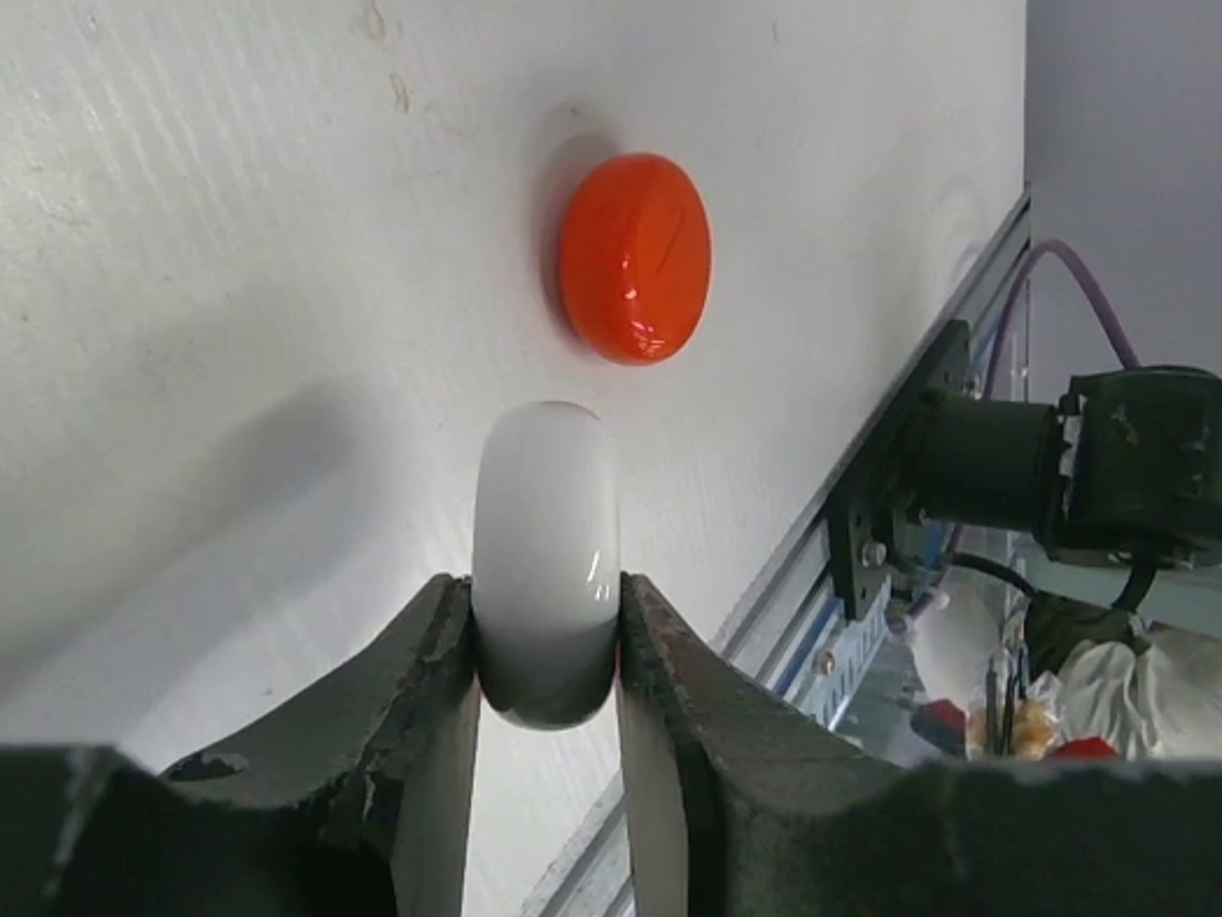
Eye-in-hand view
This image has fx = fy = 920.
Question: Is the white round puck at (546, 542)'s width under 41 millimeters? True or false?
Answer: True.

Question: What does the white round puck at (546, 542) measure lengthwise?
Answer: 46 millimeters.

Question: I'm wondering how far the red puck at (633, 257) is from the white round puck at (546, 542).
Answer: 102 millimeters.

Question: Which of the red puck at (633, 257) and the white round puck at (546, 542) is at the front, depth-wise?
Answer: The white round puck.

